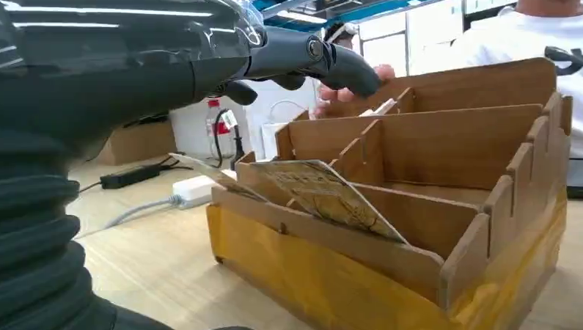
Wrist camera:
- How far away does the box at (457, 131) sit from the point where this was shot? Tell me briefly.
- I'd estimate 19.0 centimeters.
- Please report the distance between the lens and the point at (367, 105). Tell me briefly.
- Approximately 28.8 centimeters.
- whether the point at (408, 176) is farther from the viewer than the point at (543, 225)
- Yes
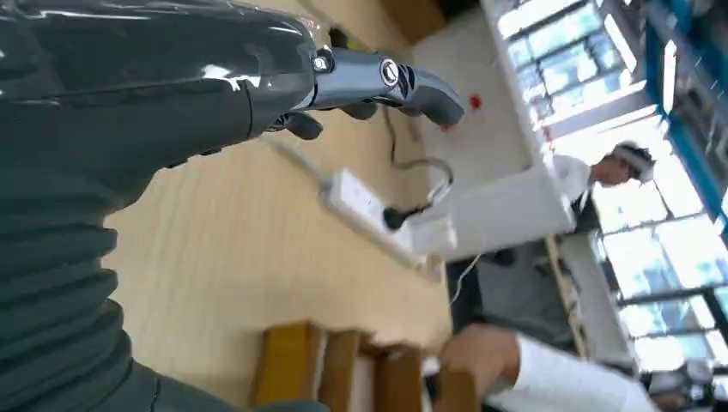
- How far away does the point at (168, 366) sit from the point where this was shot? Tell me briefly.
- I'd estimate 24.1 centimeters.
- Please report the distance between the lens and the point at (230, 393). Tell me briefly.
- Approximately 27.3 centimeters.
